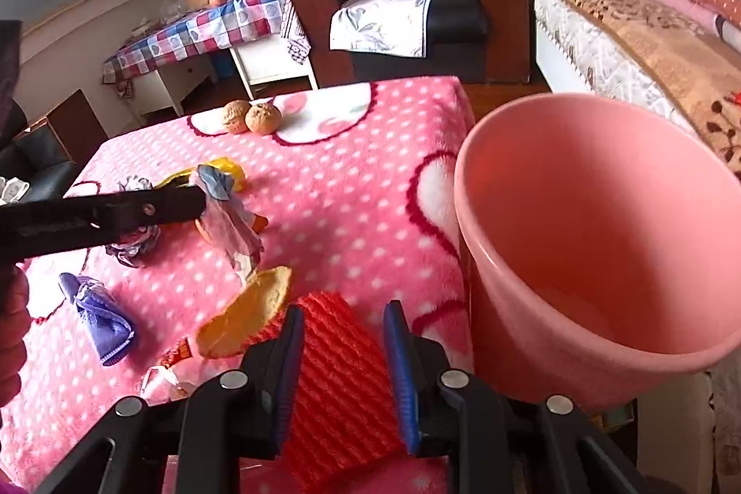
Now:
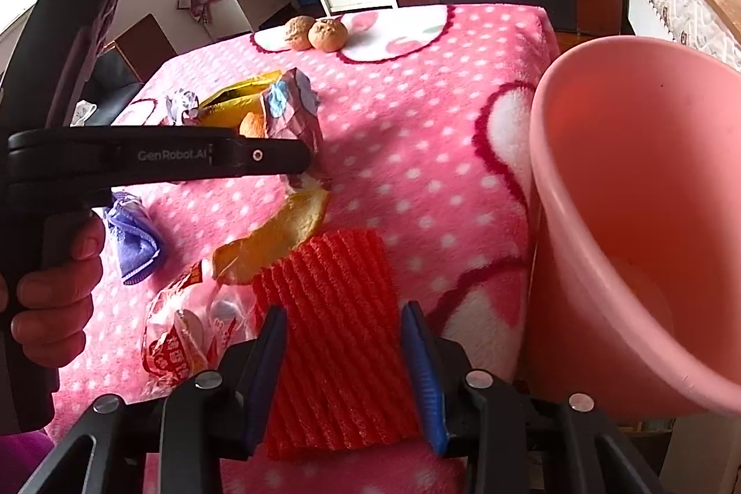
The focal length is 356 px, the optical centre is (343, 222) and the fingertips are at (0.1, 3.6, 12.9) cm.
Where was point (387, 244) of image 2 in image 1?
[349, 304]
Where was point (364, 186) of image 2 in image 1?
[318, 259]
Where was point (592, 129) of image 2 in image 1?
[510, 181]
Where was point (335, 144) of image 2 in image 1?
[284, 223]
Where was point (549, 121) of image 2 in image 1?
[470, 184]
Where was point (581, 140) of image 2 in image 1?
[504, 194]
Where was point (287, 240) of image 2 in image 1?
[257, 315]
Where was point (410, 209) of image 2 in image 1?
[361, 273]
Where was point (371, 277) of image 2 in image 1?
[348, 324]
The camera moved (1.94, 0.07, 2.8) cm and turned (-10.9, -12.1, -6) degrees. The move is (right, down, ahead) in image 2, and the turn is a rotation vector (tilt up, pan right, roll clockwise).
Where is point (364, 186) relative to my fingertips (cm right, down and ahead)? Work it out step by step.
In image 1: (318, 259)
Lens distortion: small
Without the rotation = (318, 259) rotated by (10.9, 12.1, 6) degrees = (393, 192)
Shift in x = 393 - 364 = 29 px
Pixels from centre = 393 - 343 = 50 px
Depth = (focal length * move right - pixels from centre * move ahead) / shift = (356 * 1.94 - 50 * 2.8) / 29 = (690.64 - 140) / 29 = 550.64 / 29 = 19.0 cm
Right of the camera = (x - centre x) * depth / focal length = (364 - 343) * 19.0 / 356 = 1.1 cm
Down from the camera = (y - centre y) * depth / focal length = (186 - 222) * 19.0 / 356 = -1.9 cm
Offset = (right, down, depth) - fingertips = (1.1, -1.9, 19.0) - (0.1, 3.6, 12.9) = (1.0, -5.5, 6.1) cm
Is that point where the fingertips would close? no
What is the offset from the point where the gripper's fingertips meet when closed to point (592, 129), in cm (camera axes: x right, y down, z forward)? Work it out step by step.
In image 1: (510, 181)
Lens distortion: too large to triangulate
Depth by eye: about 18.4 cm
Right of the camera: about 16.3 cm
Down from the camera: about -6.1 cm
Offset = (right, down, depth) - fingertips = (16.3, -6.1, 18.4) - (0.1, 3.6, 12.9) = (16.2, -9.7, 5.5) cm
Is that point where the fingertips would close? no
